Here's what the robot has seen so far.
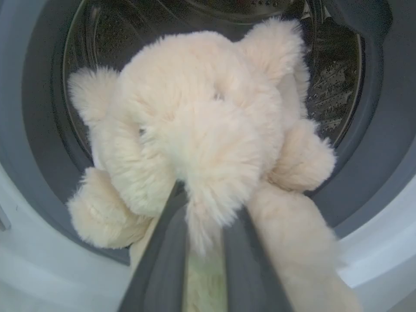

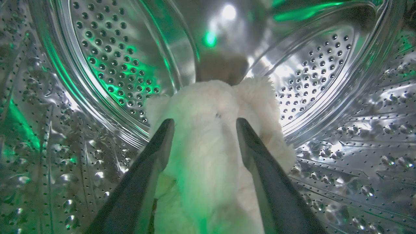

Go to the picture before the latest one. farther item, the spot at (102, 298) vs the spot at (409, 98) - The spot at (102, 298)
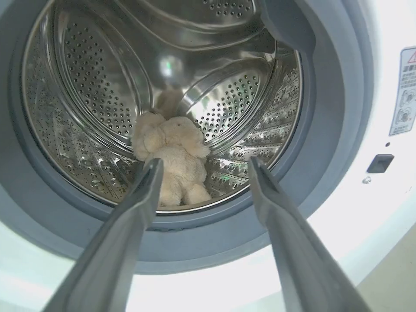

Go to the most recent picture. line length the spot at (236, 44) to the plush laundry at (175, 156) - 29.0 centimeters
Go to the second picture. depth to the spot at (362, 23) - 22.9 centimeters
